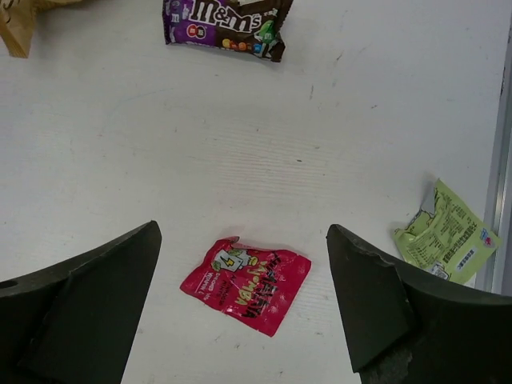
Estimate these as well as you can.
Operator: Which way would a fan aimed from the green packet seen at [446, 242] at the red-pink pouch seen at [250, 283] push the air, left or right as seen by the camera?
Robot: left
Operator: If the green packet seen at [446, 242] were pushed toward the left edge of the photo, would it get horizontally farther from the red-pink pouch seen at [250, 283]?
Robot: no
